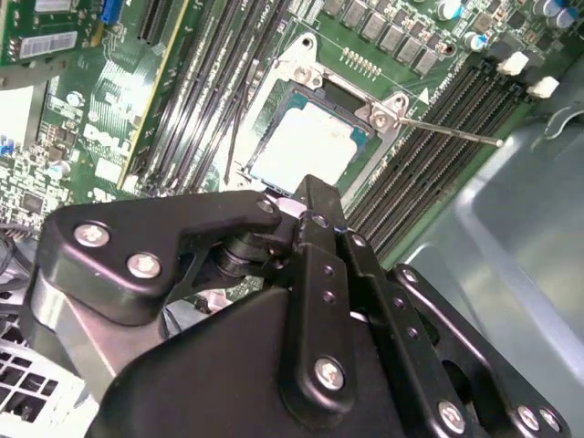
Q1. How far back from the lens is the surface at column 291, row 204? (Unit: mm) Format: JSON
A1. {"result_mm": 136}

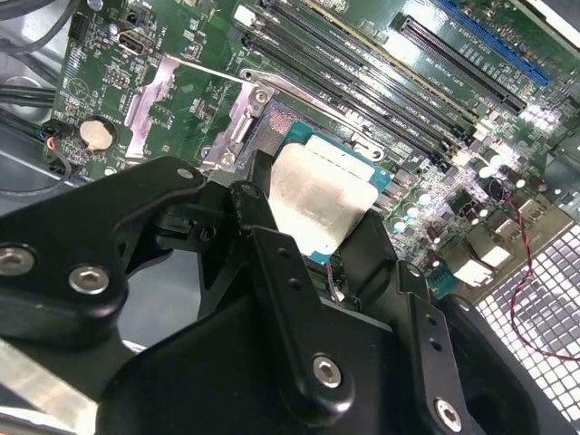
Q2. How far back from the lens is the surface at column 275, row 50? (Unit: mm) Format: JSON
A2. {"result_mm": 199}

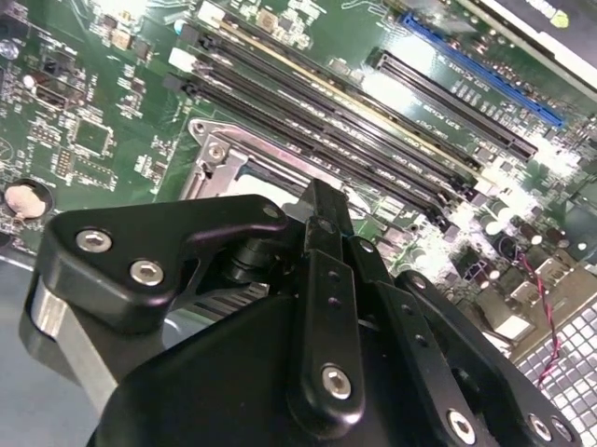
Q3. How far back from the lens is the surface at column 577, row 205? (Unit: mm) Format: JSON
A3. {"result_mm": 199}

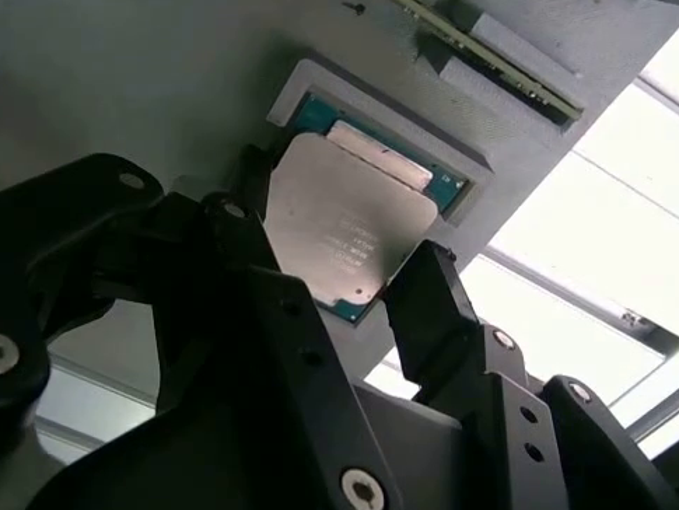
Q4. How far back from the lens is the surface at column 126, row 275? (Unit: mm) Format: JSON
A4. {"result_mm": 101}

